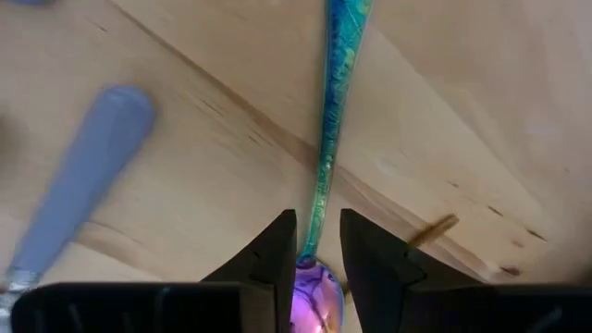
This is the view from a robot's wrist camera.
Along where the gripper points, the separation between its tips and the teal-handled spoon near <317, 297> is 0.3 inches.
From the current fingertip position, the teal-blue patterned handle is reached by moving 0.3 inches right, 2.5 inches up and 0.4 inches forward.
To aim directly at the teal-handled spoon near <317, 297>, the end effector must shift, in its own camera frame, down.
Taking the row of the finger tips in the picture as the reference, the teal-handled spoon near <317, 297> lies below it.
